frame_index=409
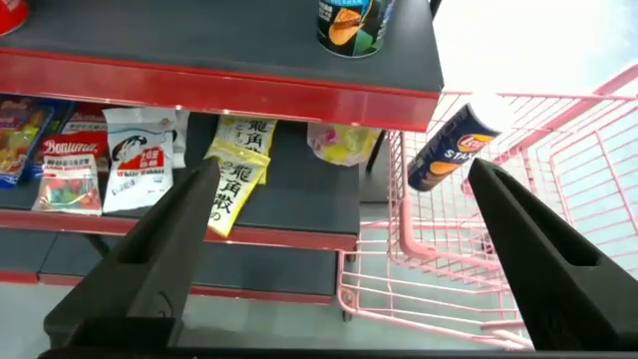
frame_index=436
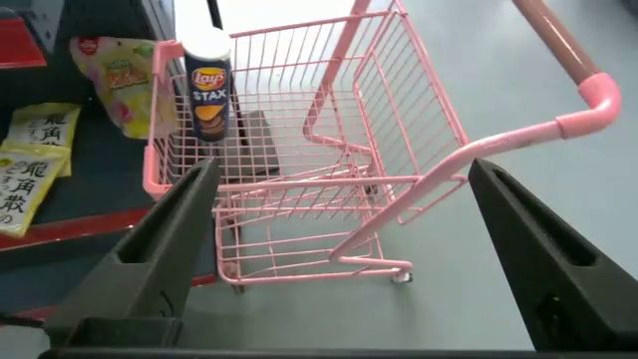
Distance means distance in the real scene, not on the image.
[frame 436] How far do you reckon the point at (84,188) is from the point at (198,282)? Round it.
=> 47 cm
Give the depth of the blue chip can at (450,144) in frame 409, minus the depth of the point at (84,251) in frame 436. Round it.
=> -48 cm
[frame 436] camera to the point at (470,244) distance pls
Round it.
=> 123 cm
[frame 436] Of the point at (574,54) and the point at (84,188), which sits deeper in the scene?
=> the point at (84,188)
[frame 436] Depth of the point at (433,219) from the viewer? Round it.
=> 126 cm
